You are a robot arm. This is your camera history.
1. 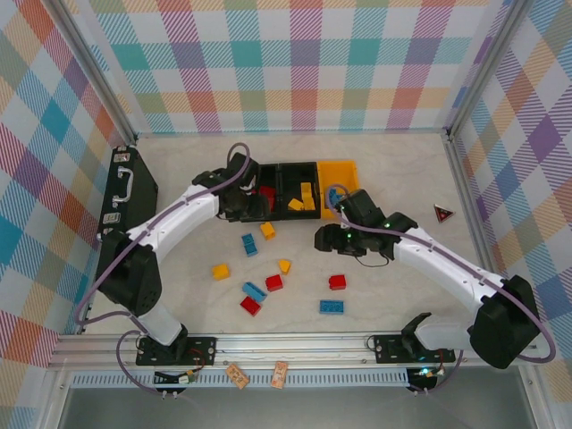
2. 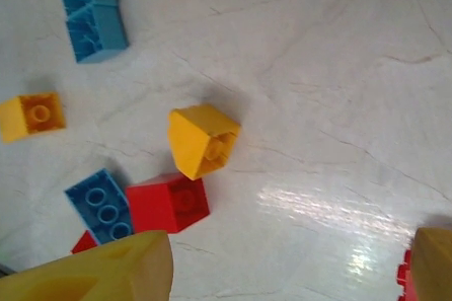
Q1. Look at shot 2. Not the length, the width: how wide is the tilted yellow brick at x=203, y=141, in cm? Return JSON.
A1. {"result_cm": 4.1}

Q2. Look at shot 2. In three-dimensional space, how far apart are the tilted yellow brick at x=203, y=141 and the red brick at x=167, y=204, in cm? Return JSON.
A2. {"result_cm": 5.1}

